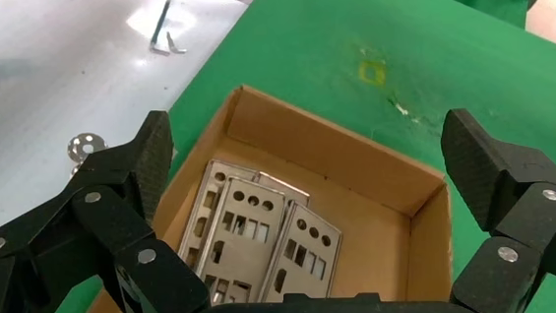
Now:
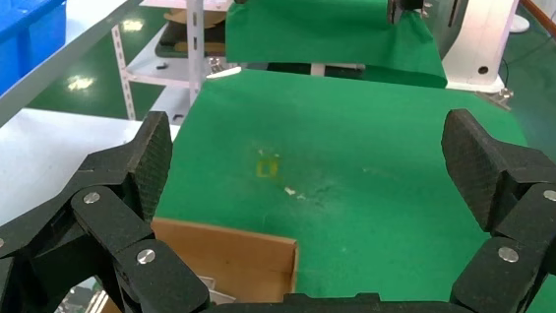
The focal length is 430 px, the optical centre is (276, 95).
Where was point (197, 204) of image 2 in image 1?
[283, 89]
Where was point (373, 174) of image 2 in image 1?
[501, 120]
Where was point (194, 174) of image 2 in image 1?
[279, 51]
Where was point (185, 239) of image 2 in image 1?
[279, 128]
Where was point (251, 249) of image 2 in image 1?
[372, 168]
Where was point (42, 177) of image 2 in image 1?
[60, 7]
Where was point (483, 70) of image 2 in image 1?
hidden
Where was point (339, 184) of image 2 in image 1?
hidden
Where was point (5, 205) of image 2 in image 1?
[7, 25]
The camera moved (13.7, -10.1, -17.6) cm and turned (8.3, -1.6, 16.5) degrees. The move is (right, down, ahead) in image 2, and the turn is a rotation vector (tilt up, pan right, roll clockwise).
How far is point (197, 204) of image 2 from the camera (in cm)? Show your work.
Match in image 1: (283, 89)
Lens distortion: small
Corrected for the turn = (283, 89) rotated by (-8.3, 1.6, -16.5) degrees = (302, 147)
Parallax in x = 302 − 197 = 105 px
Pixels from centre = 302 − 276 = 26 px
Depth = (focal length × move right − pixels from centre × move ahead) ÷ parallax = (430 × 13.7 − 26 × (-17.6)) ÷ 105 = (5891 − (-457.6)) ÷ 105 = 6348.6 ÷ 105 = 60.5 cm
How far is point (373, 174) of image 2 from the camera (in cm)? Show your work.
Match in image 1: (501, 120)
Lens distortion: small
Corrected for the turn = (501, 120) rotated by (-8.3, 1.6, -16.5) degrees = (525, 115)
Parallax in x = 525 − 373 = 152 px
Pixels from centre = 525 − 276 = 249 px
Depth = (focal length × move right − pixels from centre × move ahead) ÷ parallax = (430 × 13.7 − 249 × (-17.6)) ÷ 152 = (5891 − (-4382.4)) ÷ 152 = 10273.4 ÷ 152 = 67.6 cm
